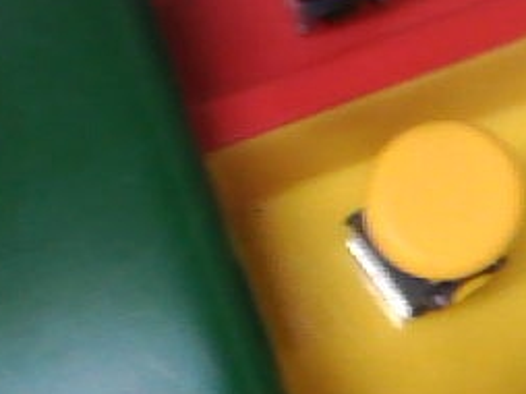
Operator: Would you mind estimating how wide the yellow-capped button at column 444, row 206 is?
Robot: 1.4 inches
